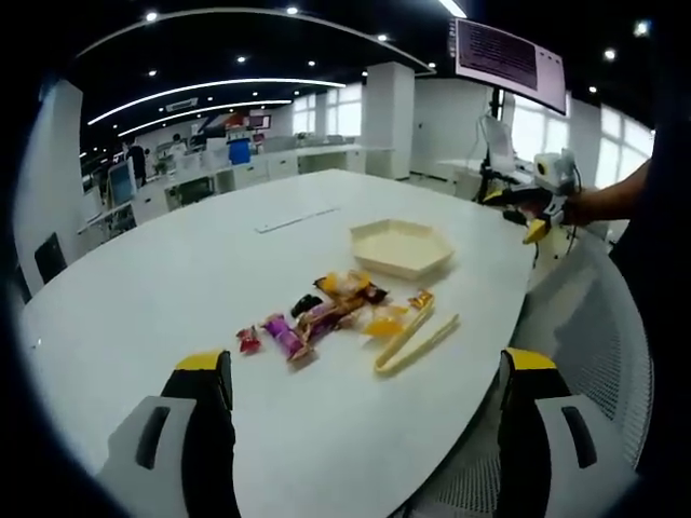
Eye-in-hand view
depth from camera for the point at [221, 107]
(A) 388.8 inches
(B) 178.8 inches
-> B
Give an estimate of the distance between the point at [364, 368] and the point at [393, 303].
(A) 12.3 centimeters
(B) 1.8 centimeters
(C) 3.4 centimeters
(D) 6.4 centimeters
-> A
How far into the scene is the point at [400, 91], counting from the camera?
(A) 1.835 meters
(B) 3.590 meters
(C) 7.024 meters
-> B
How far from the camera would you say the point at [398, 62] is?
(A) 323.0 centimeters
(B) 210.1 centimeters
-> A
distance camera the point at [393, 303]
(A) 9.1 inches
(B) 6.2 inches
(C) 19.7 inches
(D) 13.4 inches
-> D
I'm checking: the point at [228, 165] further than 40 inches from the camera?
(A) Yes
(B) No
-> A
